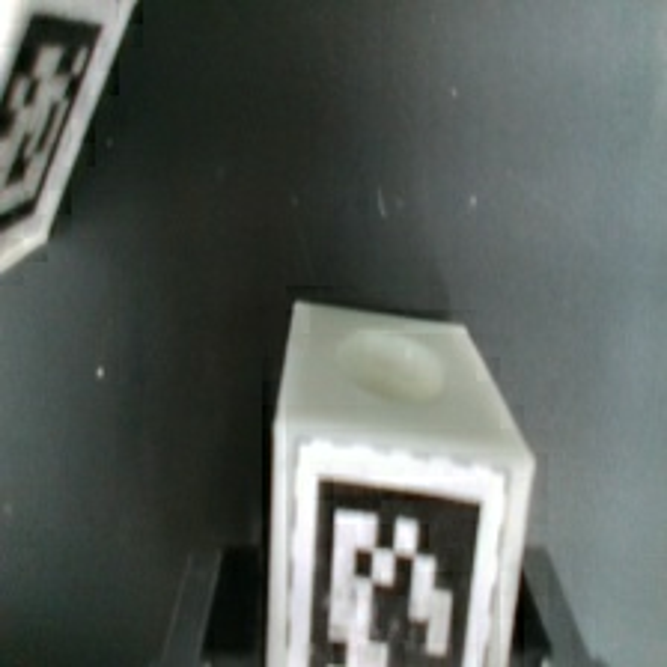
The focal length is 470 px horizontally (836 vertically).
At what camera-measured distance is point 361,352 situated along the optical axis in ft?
0.23

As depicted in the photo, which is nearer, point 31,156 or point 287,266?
point 31,156

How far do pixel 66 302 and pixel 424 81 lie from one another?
0.06 m

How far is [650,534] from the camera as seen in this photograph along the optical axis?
0.10 m

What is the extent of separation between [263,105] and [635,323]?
72 mm

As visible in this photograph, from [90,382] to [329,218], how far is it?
0.04 meters

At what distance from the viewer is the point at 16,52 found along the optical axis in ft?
0.16

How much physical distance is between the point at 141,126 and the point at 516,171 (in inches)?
2.49

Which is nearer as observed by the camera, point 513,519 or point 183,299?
point 513,519

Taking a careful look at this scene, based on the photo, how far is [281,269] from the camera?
0.08 metres

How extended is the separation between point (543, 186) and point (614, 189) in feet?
0.04

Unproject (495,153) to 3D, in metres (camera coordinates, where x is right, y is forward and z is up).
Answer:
(0.027, 0.081, 0.017)

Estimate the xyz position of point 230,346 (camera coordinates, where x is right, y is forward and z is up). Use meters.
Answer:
(-0.019, 0.084, -0.002)

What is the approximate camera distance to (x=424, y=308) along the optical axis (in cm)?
8.5

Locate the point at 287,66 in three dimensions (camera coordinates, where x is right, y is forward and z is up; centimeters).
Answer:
(-0.8, 7.7, 2.4)

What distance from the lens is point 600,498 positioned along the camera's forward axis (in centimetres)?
9.4

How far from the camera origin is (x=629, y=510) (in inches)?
3.76

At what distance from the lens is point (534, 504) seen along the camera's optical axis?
0.307ft

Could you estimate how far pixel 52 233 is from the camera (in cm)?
7.8

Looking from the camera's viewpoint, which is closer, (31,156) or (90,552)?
(31,156)

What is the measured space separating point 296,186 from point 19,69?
40 millimetres
